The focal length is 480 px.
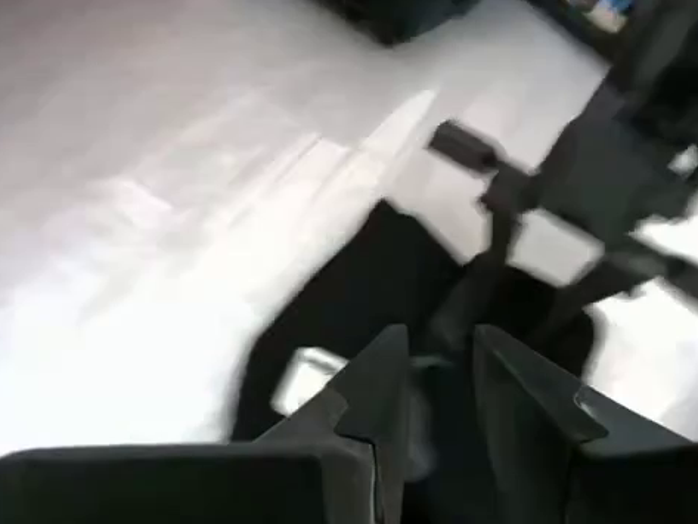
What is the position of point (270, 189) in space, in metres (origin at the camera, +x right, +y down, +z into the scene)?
(-0.049, -0.046, 0.314)

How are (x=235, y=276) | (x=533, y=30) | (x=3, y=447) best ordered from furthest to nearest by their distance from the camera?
(x=533, y=30) > (x=235, y=276) > (x=3, y=447)

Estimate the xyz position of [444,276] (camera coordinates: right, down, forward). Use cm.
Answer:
(6.6, 1.0, 32.2)

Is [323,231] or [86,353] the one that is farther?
[323,231]

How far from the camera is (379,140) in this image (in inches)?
14.95

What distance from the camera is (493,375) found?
8.4 cm

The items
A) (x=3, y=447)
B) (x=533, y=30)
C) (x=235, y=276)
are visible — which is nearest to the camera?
(x=3, y=447)

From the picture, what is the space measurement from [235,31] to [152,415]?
294 millimetres

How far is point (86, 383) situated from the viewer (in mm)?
221

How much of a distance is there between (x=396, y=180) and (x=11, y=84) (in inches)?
9.40

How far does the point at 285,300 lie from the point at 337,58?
0.790 ft

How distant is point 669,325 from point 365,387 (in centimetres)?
43.2

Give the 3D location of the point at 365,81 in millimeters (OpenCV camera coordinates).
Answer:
(15, -155, 412)

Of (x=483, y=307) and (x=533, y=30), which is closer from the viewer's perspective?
(x=483, y=307)

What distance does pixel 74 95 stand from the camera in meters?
0.29

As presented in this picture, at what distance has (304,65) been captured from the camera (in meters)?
0.39

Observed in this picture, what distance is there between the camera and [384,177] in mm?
360

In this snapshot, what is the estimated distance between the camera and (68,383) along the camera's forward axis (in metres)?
0.22

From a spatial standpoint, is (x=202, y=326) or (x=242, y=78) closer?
(x=202, y=326)

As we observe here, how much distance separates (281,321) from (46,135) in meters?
0.16

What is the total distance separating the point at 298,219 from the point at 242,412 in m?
0.13

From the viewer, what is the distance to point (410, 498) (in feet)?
0.75

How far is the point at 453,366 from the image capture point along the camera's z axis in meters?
0.27
